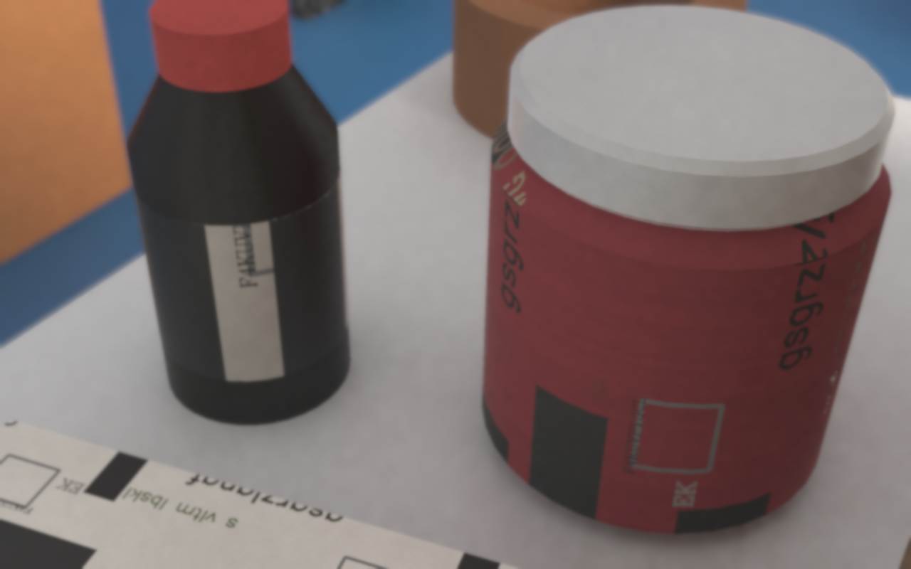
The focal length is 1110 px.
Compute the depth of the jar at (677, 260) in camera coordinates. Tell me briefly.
I'd estimate 8.2 inches.

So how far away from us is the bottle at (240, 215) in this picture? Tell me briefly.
Its depth is about 9.8 inches.

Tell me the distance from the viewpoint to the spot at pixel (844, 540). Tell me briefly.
10.1 inches or so.

